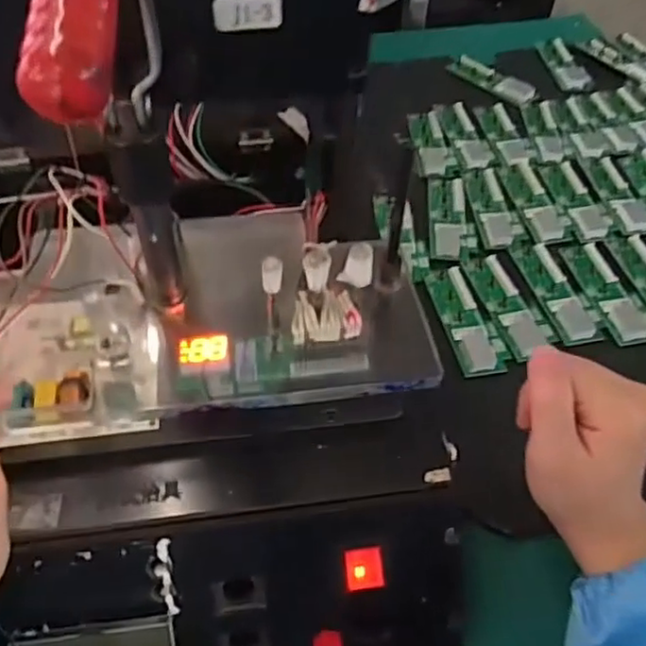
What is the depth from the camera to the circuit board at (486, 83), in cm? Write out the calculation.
Opposite edges: (452, 62), (534, 99)
Actual span parallel to the image plane ≈ 9.7 cm
Span in the image = √((534 − 452)² + (99 − 62)²) = 90 px
Focal length ≈ 650 px
Depth = focal length × actual span / span in the image = 650 × 9.7 / 90 = 70.1 cm
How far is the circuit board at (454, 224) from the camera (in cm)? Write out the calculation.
Opposite edges: (450, 178), (453, 261)
Actual span parallel to the image plane ≈ 7.0 cm
Span in the image = √((453 − 450)² + (261 − 178)²) = 83 px
Depth = focal length × actual span / span in the image = 650 × 7.0 / 83 = 54.8 cm
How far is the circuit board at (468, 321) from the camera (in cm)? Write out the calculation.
Opposite edges: (445, 268), (491, 375)
Actual span parallel to the image plane ≈ 8.6 cm
Span in the image = √((491 − 445)² + (375 − 268)²) = 116 px
Depth = focal length × actual span / span in the image = 650 × 8.6 / 116 = 48.2 cm
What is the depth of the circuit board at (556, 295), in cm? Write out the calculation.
Opposite edges: (529, 244), (589, 343)
Actual span parallel to the image plane ≈ 8.9 cm
Span in the image = √((589 − 529)² + (343 − 244)²) = 116 px
Depth = focal length × actual span / span in the image = 650 × 8.9 / 116 = 49.9 cm
